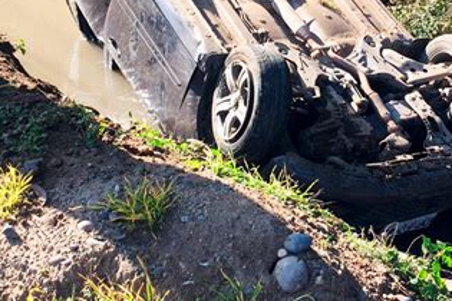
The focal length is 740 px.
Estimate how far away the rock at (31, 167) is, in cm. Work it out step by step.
Endpoints: (20, 166), (41, 166)
True size ≈ 12.1 cm
Apparent size = 41 - 20 = 21 px
Distance from the camera = focal length · true size / apparent size = 740 · 12.1 / 21 = 426.4 cm
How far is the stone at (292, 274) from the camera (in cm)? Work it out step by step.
Endpoints: (290, 255), (290, 293)
True size ≈ 18.2 cm
Apparent size = 293 - 255 = 38 px
Distance from the camera = focal length · true size / apparent size = 740 · 18.2 / 38 = 354.4 cm
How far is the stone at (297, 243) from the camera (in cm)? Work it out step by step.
Endpoints: (283, 243), (312, 243)
True size ≈ 14.4 cm
Apparent size = 312 - 283 = 29 px
Distance from the camera = focal length · true size / apparent size = 740 · 14.4 / 29 = 367.4 cm
